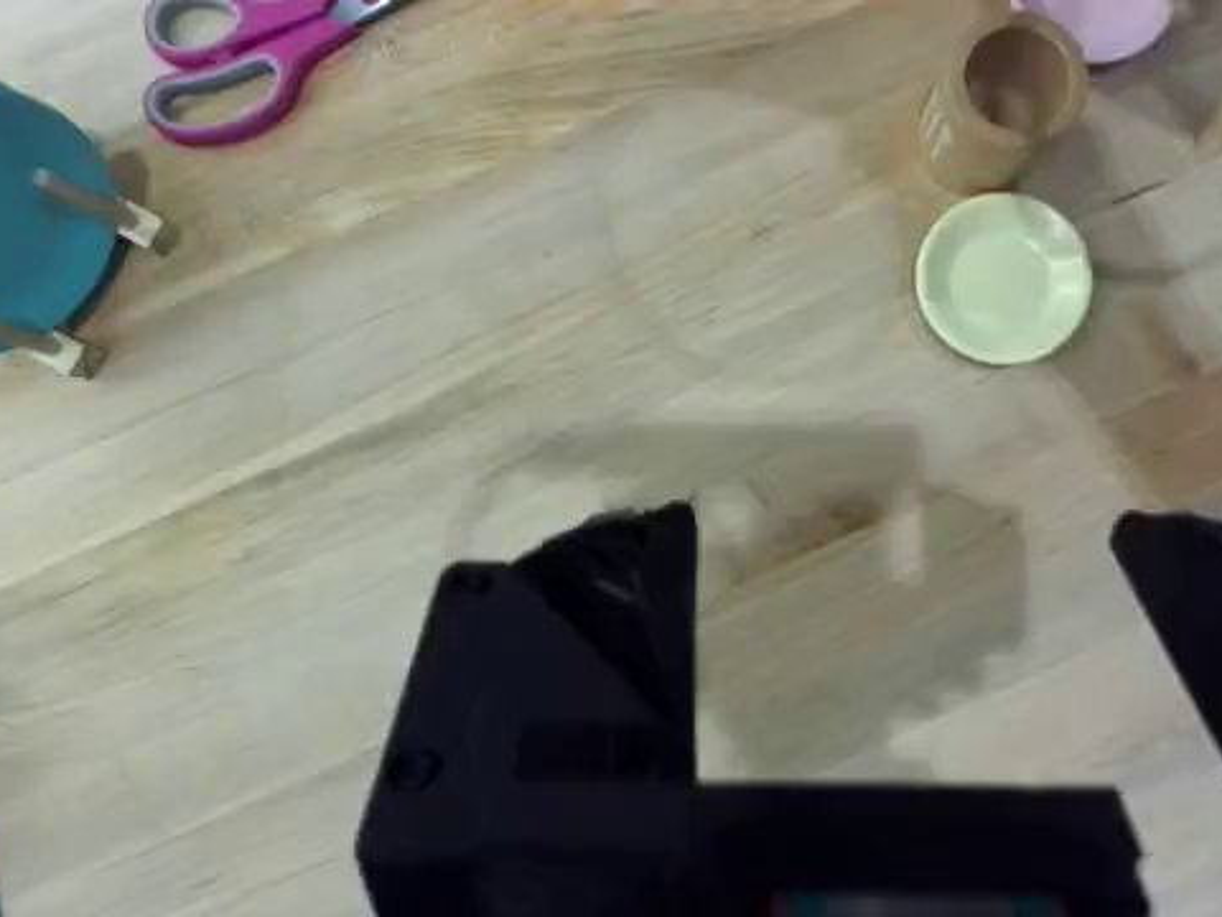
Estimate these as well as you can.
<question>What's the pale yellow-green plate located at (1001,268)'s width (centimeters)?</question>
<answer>7.8 cm</answer>
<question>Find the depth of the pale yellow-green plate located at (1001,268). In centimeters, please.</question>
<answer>42.6 cm</answer>
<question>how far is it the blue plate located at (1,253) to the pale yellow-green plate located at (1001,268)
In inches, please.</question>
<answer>17.0 in</answer>
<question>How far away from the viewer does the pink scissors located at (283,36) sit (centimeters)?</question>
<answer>43.4 cm</answer>
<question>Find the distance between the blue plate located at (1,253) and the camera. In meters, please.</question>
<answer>0.386 m</answer>
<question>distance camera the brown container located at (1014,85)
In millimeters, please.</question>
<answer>400 mm</answer>
